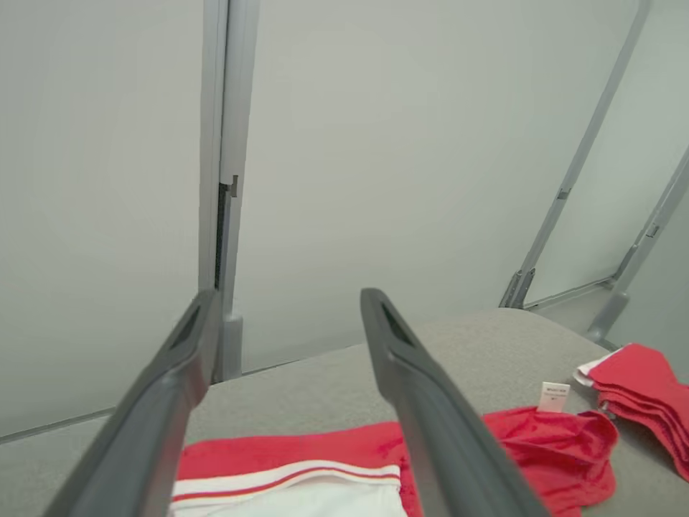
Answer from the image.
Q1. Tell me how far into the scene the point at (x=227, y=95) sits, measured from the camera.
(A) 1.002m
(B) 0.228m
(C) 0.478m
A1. (C) 0.478m

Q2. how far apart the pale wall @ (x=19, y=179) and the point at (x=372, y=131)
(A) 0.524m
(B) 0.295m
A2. (A) 0.524m

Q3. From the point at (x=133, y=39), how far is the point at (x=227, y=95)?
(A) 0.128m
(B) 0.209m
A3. (A) 0.128m

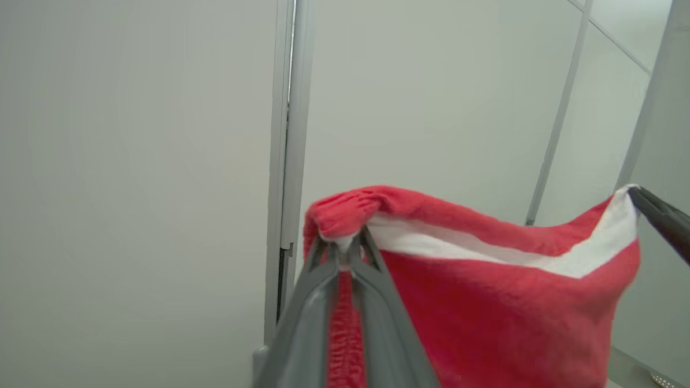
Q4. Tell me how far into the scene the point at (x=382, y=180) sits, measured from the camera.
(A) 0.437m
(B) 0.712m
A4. (B) 0.712m

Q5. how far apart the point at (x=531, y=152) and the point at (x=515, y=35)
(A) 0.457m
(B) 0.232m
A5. (A) 0.457m

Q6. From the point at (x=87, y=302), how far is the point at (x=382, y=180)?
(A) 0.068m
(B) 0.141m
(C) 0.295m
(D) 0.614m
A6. (D) 0.614m

